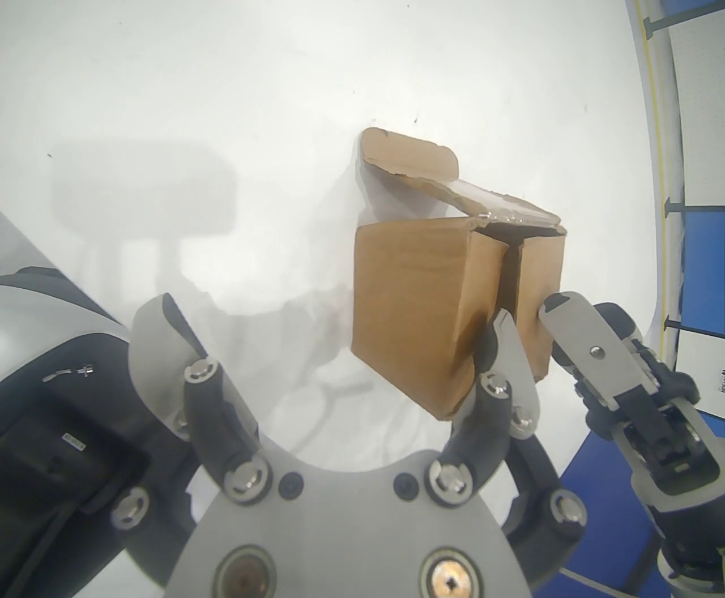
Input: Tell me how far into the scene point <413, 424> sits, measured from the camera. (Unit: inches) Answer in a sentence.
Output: The range from the camera to point <413, 424> is 8.8 in.
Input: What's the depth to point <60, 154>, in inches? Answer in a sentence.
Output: The camera is separated from point <60, 154> by 3.8 in.
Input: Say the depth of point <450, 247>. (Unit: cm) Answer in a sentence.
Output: The distance between the lens and point <450, 247> is 10.5 cm.
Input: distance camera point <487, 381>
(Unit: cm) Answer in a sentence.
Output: The depth of point <487, 381> is 8.4 cm.
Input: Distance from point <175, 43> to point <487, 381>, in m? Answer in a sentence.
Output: Going straight from point <487, 381> to point <175, 43> covers 0.182 m.
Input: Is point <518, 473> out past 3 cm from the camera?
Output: Yes
